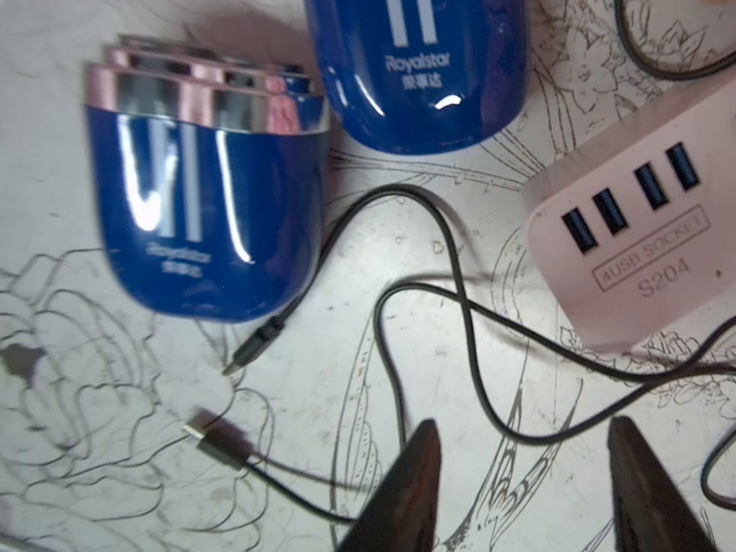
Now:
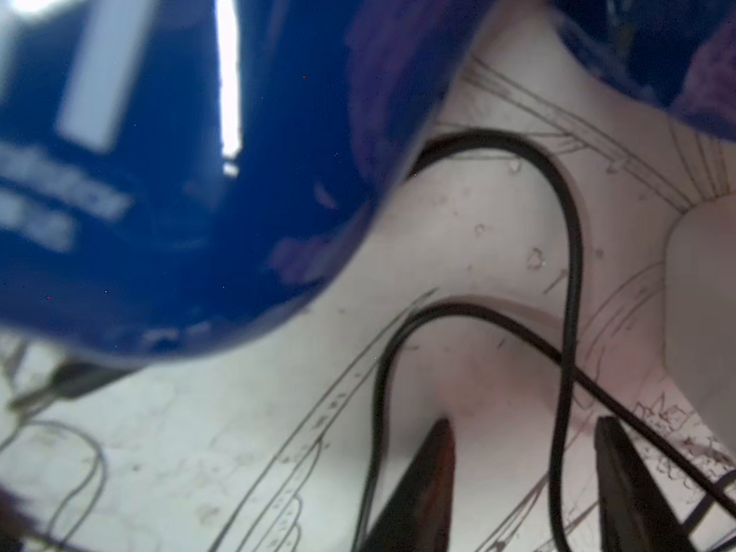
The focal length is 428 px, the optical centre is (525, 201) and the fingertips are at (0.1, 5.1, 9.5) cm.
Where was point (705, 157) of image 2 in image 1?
[514, 153]
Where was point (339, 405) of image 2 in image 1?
[366, 359]
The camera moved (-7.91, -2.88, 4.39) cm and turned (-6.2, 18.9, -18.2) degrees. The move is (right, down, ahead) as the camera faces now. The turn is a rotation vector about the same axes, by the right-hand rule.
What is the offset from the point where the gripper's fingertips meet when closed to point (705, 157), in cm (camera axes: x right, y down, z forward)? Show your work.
Match in image 1: (514, 153)
Lens distortion: small
Corrected for the turn = (514, 153) rotated by (6.2, -18.9, 18.2) degrees = (392, 77)
Shift in x = 392 − 705 = -313 px
Pixels from centre = 392 − 525 = -133 px
Depth = (focal length × move right − pixels from centre × move ahead) / shift = (428 × (-7.91) − (-133) × 4.39) / (-313) = (-3385.48 − (-583.87)) / (-313) = -2801.61 / (-313) = 9.0 cm
Right of the camera = (x − centre x) × depth / focal length = (705 − 525) × 9.0 / 428 = 3.8 cm
Down from the camera = (y − centre y) × depth / focal length = (157 − 201) × 9.0 / 428 = -0.9 cm
Offset = (right, down, depth) − fingertips = (3.8, -0.9, 9.0) − (0.1, 5.1, 9.5) = (3.7, -6.0, -0.5) cm
Between the fingers? no
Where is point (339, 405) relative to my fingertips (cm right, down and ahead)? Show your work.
Match in image 1: (366, 359)
Lens distortion: small
Corrected for the turn = (366, 359) rotated by (6.2, -18.9, 18.2) degrees = (139, 245)
Shift in x = 139 − 339 = -200 px
Pixels from centre = 139 − 525 = -386 px
Depth = (focal length × move right − pixels from centre × move ahead) / shift = (428 × (-7.91) − (-386) × 4.39) / (-200) = (-3385.48 − (-1694.54)) / (-200) = -1690.94 / (-200) = 8.5 cm
Right of the camera ≈ -3.7 cm
Down from the camera ≈ 3.8 cm
Offset = (right, down, depth) − fingertips = (-3.7, 3.8, 8.5) − (0.1, 5.1, 9.5) = (-3.8, -1.3, -1.0) cm
Between the fingers? maybe
